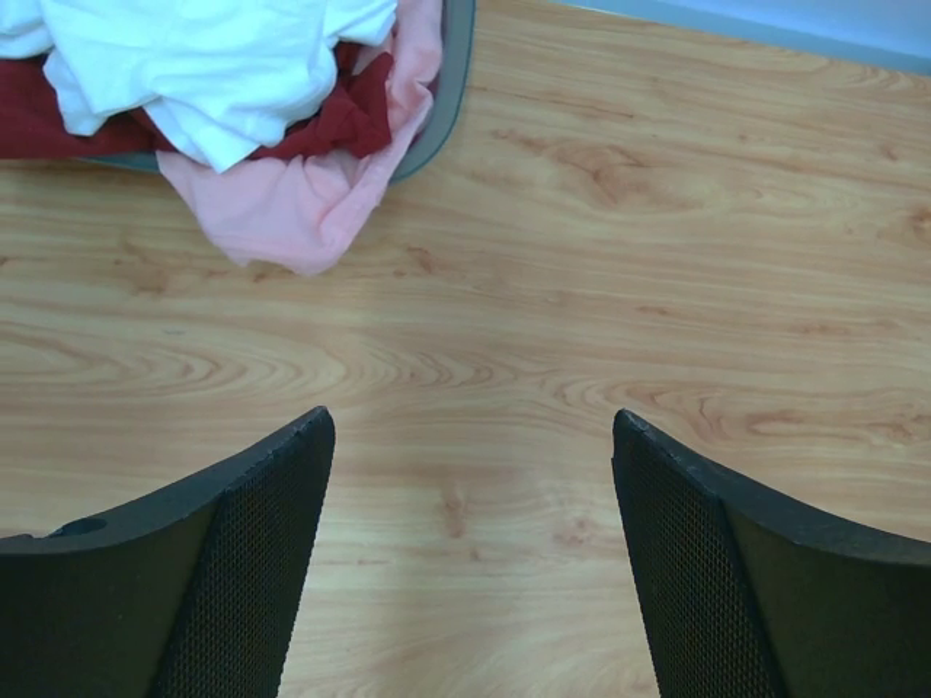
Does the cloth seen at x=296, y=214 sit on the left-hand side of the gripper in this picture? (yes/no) Yes.
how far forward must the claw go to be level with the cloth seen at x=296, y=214 About 182 mm along the axis.
